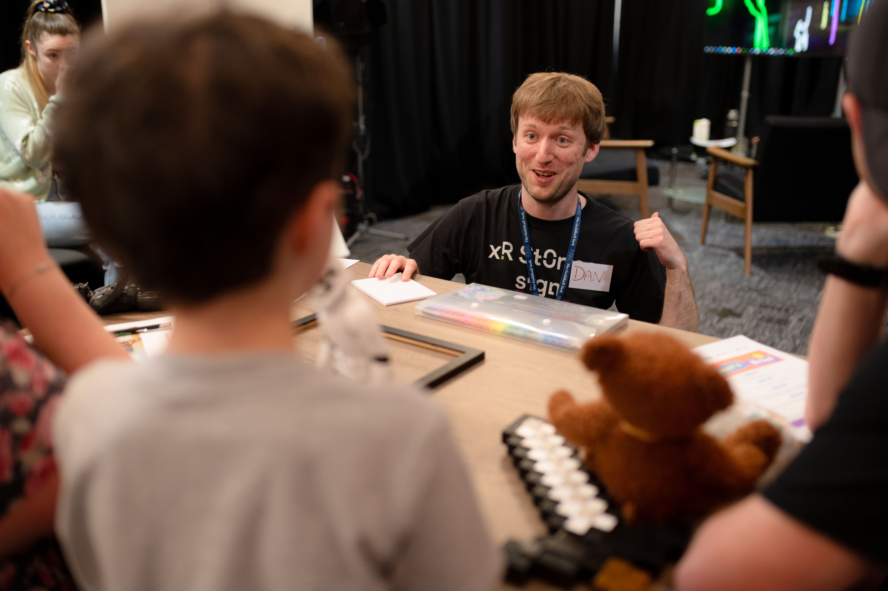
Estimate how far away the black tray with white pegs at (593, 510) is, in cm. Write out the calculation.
Opposite edges: (505, 543), (688, 543)
Real size ≈ 18.5 cm
Size in the image = 688 - 505 = 183 px
Focal length ≈ 660 px
Depth = focal length · real size / size in the image = 660 · 18.5 / 183 = 66.7 cm
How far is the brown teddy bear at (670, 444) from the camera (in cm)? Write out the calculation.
Opposite edges: (586, 342), (743, 495)
Real size ≈ 22.6 cm
Size in the image = √((743 - 586)² + (495 - 342)²) = 219 px
Depth = focal length · real size / size in the image = 660 · 22.6 / 219 = 68.1 cm
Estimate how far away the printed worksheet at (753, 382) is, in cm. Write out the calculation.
Opposite edges: (694, 348), (805, 404)
Real size ≈ 19.1 cm
Size in the image = √((805 - 694)² + (404 - 348)²) = 124 px
Depth = focal length · real size / size in the image = 660 · 19.1 / 124 = 101.7 cm
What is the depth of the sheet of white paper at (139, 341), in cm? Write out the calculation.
Opposite edges: (105, 327), (173, 317)
Real size ≈ 12.4 cm
Size in the image = √((173 - 105)² + (327 - 317)²) = 69 px
Depth = focal length · real size / size in the image = 660 · 12.4 / 69 = 118.6 cm
